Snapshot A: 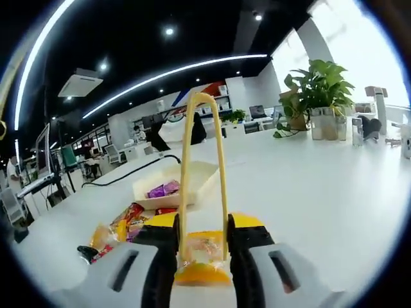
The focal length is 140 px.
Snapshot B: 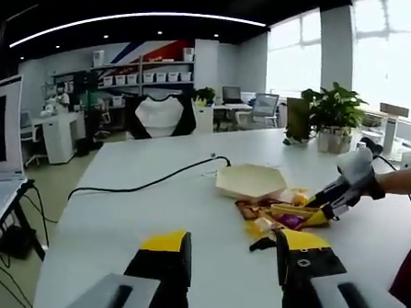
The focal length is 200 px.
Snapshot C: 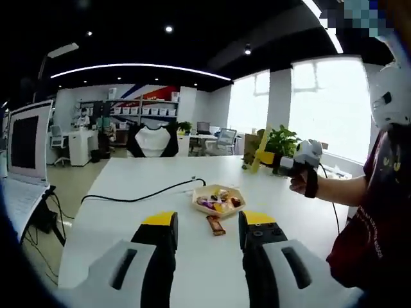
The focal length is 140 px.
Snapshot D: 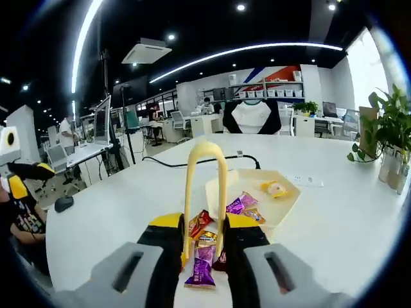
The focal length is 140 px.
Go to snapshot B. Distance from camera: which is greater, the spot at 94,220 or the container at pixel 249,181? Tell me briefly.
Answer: Farther: the container at pixel 249,181
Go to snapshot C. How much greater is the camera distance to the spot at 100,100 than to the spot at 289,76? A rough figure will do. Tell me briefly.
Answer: 1.4 metres more distance.
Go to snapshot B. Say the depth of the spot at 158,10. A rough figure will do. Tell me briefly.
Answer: About 2.8 metres from the camera.
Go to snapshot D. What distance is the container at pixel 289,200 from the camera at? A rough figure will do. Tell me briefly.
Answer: 0.2 metres from the camera.
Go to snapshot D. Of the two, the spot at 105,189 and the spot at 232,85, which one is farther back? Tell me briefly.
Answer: That's the spot at 232,85.
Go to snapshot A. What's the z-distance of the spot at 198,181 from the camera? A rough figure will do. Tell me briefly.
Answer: The camera is 0.3 metres from the spot at 198,181.
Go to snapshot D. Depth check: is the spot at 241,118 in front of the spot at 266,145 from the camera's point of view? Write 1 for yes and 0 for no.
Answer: 0
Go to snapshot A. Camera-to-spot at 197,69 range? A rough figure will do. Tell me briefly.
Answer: Estimated at 3.8 metres.
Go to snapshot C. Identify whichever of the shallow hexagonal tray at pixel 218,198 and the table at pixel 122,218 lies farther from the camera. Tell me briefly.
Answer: That's the shallow hexagonal tray.
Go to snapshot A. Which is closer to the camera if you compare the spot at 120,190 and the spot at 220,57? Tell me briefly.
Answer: The spot at 120,190 is in front.
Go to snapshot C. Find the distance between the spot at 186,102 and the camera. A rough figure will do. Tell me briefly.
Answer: Close to 4.8 metres.
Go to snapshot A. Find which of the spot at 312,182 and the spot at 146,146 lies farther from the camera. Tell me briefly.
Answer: It would be the spot at 146,146.
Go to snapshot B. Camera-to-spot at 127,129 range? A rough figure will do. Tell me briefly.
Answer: 1.1 metres.
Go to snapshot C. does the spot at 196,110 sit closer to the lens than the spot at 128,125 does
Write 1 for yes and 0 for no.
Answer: 0
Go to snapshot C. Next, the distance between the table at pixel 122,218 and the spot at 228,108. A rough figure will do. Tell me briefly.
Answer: Roughly 4.4 metres.
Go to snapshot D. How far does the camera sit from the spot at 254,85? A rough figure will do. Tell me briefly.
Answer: I'd estimate 4.3 metres.
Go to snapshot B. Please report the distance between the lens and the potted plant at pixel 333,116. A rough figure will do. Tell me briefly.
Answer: Around 0.8 metres.
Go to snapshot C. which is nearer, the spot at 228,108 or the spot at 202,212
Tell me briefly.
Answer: the spot at 202,212
